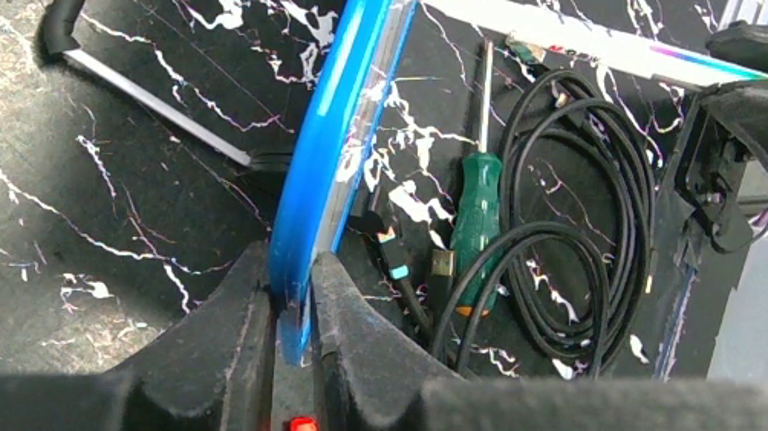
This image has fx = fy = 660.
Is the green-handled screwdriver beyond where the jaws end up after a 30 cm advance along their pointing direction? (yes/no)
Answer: No
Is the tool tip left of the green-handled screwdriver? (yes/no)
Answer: Yes
